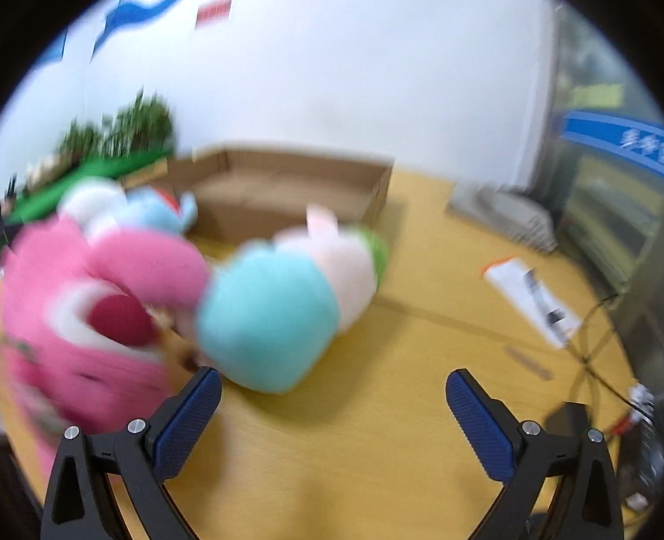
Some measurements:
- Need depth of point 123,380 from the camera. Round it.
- About 11 cm
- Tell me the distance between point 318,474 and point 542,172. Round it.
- About 109 cm
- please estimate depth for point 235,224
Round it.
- About 33 cm
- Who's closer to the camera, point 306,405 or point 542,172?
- Point 306,405
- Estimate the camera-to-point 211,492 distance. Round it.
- About 13 cm
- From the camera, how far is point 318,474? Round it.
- About 15 cm
